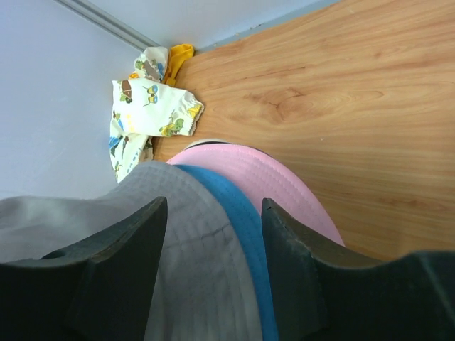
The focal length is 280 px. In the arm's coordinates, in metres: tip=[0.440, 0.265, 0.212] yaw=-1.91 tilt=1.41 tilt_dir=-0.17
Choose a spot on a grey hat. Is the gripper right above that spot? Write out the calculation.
Grey hat: at (204, 296)
Going straight down, the gripper lands at: (259, 219)
Offset right in the picture ≈ -0.016 m
Offset up in the picture ≈ -0.045 m
Picture right, in the arm's axes = (cos(yaw), sin(yaw)) = (cos(-1.91), sin(-1.91)) = (-0.333, -0.943)
Picture up, in the arm's axes = (-sin(yaw), cos(yaw)) = (0.943, -0.333)
Move = offset right × picture right + offset up × picture up = -0.016 × (-0.333, -0.943) + (-0.045) × (0.943, -0.333) = (-0.037, 0.030) m
New position = tip + move = (0.440, 0.265) + (-0.037, 0.030) = (0.403, 0.295) m
Length of the move = √((-0.037)² + 0.030²) = 0.048 m
Lined up (within 0.02 m)? 0.048 ≥ 0.02, so no
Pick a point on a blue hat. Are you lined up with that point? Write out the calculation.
Blue hat: at (244, 217)
Going straight down, the gripper lands at: (259, 219)
Offset right in the picture ≈ -0.009 m
Offset up in the picture ≈ 0.002 m
Picture right, in the arm's axes = (cos(yaw), sin(yaw)) = (cos(-1.91), sin(-1.91)) = (-0.333, -0.943)
Picture up, in the arm's axes = (-sin(yaw), cos(yaw)) = (0.943, -0.333)
Move = offset right × picture right + offset up × picture up = -0.009 × (-0.333, -0.943) + 0.002 × (0.943, -0.333) = (0.005, 0.008) m
New position = tip + move = (0.440, 0.265) + (0.005, 0.008) = (0.445, 0.273) m
Length of the move = √(0.005² + 0.008²) = 0.009 m
Lined up (within 0.02 m)? 0.009 < 0.02, so yes
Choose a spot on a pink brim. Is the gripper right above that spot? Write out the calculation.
Pink brim: at (254, 172)
Going straight down, the gripper lands at: (259, 219)
Offset right in the picture ≈ -0.012 m
Offset up in the picture ≈ 0.040 m
Picture right, in the arm's axes = (cos(yaw), sin(yaw)) = (cos(-1.91), sin(-1.91)) = (-0.333, -0.943)
Picture up, in the arm's axes = (-sin(yaw), cos(yaw)) = (0.943, -0.333)
Move = offset right × picture right + offset up × picture up = -0.012 × (-0.333, -0.943) + 0.040 × (0.943, -0.333) = (0.042, -0.002) m
New position = tip + move = (0.440, 0.265) + (0.042, -0.002) = (0.482, 0.263) m
Length of the move = √(0.042² + (-0.002)²) = 0.042 m
Lined up (within 0.02 m)? 0.042 ≥ 0.02, so no
